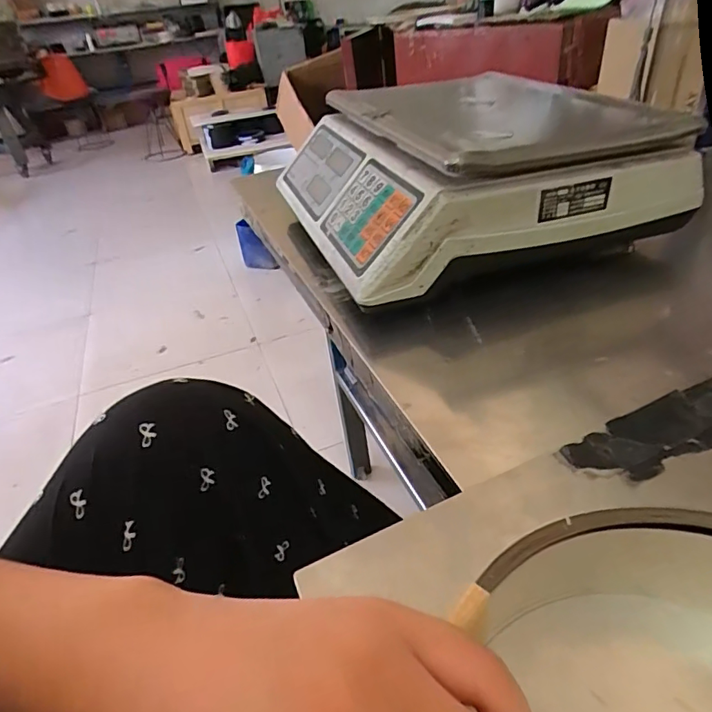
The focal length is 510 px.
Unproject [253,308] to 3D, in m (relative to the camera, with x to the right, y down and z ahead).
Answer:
(-0.384, -0.178, 1.908)

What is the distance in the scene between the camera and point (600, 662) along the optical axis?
0.198 m

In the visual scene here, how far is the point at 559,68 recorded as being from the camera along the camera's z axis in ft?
3.185

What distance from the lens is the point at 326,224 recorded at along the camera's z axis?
0.478 metres

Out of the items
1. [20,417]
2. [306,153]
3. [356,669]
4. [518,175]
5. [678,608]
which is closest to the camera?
[356,669]

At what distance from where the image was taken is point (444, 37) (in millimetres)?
1126

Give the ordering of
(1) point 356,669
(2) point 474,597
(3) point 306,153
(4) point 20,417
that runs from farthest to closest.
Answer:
(4) point 20,417 → (3) point 306,153 → (2) point 474,597 → (1) point 356,669

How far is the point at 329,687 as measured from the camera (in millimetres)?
132

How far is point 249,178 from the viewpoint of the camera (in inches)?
33.05

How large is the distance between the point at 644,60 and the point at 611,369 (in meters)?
0.432

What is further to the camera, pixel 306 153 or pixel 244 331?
pixel 244 331

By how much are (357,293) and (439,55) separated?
102.3 cm

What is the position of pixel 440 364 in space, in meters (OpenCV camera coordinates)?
(0.077, 0.008, 0.458)

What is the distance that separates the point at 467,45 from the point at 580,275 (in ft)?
2.949

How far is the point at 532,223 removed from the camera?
39.7 cm

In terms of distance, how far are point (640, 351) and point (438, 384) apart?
0.727 feet

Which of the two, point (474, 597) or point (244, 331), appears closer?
point (474, 597)

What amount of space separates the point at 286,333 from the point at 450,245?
1458 millimetres

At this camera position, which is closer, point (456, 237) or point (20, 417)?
point (456, 237)

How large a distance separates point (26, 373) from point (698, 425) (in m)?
1.995

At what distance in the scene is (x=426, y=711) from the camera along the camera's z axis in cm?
13.7

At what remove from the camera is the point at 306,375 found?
1.811 m

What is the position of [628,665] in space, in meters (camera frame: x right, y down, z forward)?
(0.105, 0.120, 0.195)
